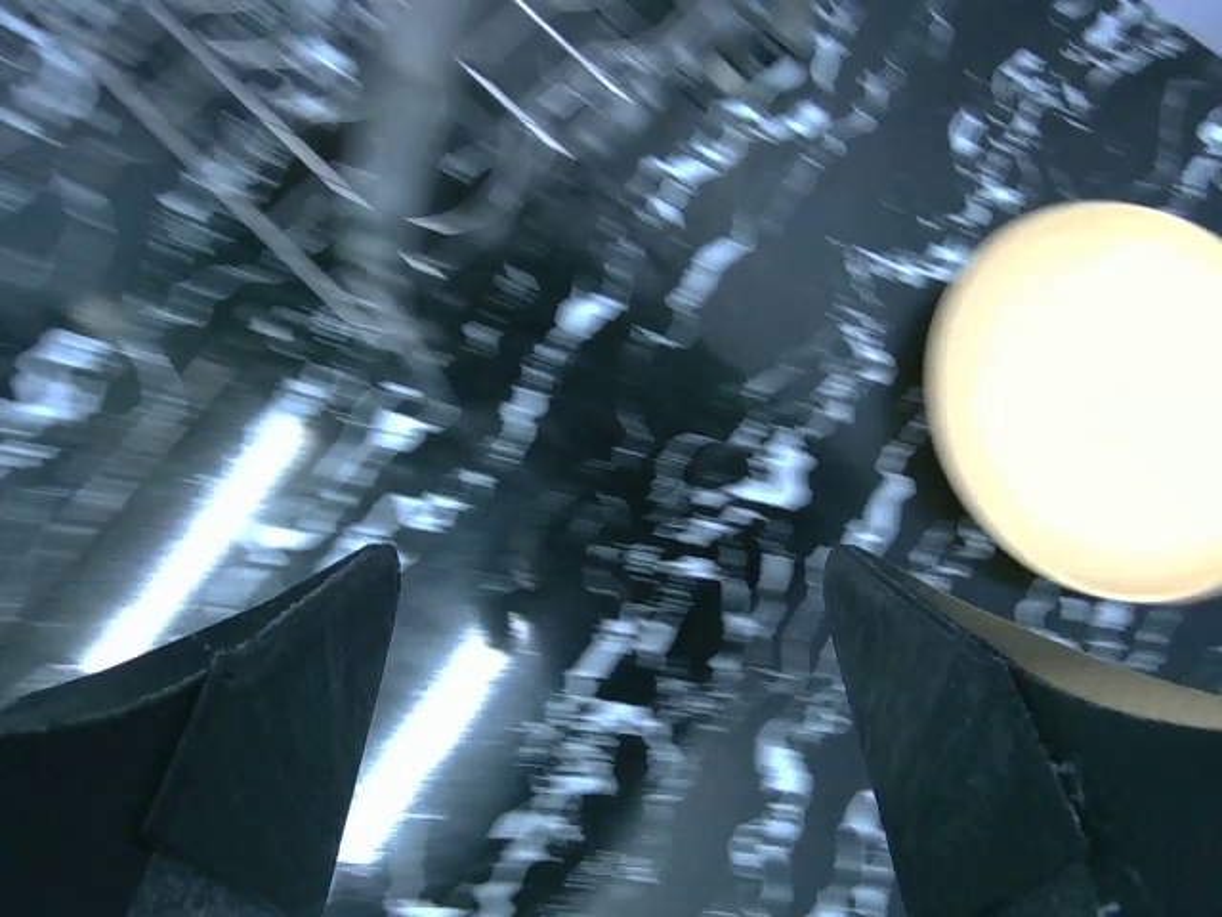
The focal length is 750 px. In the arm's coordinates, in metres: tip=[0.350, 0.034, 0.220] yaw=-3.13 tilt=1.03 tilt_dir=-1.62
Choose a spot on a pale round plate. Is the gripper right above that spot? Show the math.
Pale round plate: at (1093, 400)
Where the gripper would land: (572, 576)
Gap right in the picture ≈ 0.264 m
Gap up in the picture ≈ 0.084 m
Picture right, in the arm's axes = (cos(yaw), sin(yaw)) = (cos(-3.13), sin(-3.13)) = (-1.000, -0.012)
Picture up, in the arm's axes = (-sin(yaw), cos(yaw)) = (0.012, -1.000)
Move = gap right · picture right + gap up · picture up = 0.264 · (-1.000, -0.012) + 0.084 · (0.012, -1.000) = (-0.263, -0.087) m
Target = tip + move = (0.350, 0.034) + (-0.263, -0.087) = (0.087, -0.053) m
Distance to move = √((-0.263)² + (-0.087)²) = 0.277 m
Lined up (within 0.02 m)? 0.277 ≥ 0.02, so no
